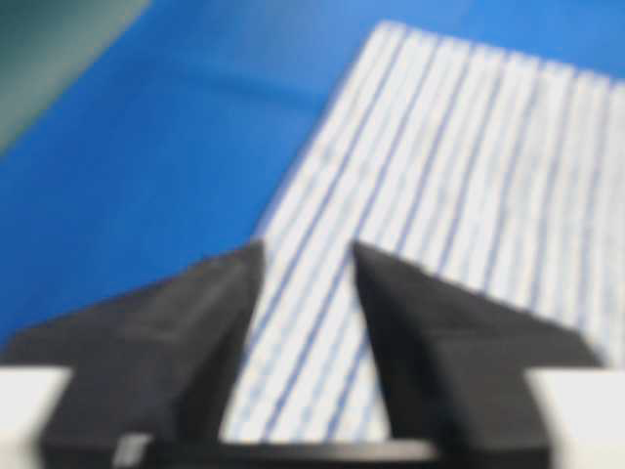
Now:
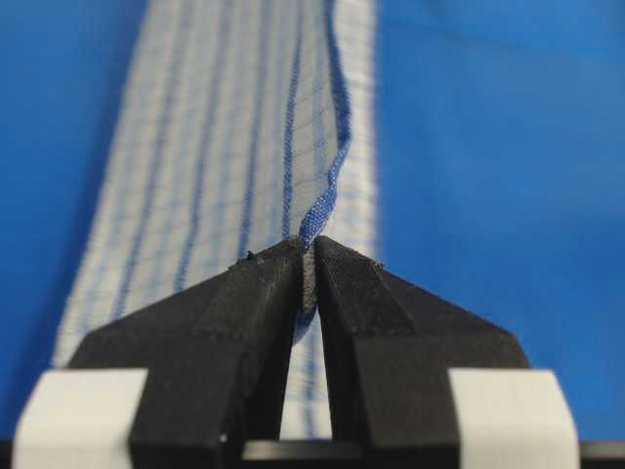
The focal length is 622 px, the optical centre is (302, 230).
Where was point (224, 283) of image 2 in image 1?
on the gripper
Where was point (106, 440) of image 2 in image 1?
on the gripper
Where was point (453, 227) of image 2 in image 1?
out of view
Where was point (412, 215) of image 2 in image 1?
out of view
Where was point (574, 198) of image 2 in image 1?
out of view
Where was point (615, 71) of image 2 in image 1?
out of view
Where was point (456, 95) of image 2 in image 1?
out of view
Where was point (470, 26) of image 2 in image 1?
out of view
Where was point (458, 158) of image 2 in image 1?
out of view
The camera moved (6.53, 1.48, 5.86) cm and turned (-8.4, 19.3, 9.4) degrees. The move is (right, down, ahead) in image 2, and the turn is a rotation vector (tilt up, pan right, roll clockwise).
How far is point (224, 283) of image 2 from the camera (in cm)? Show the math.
Same point in image 1: it moves with the camera, so can't triangulate
Depth by eye ≈ 11.9 cm
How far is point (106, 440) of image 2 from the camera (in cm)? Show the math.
Same point in image 1: it moves with the camera, so can't triangulate
Depth by eye ≈ 6.9 cm
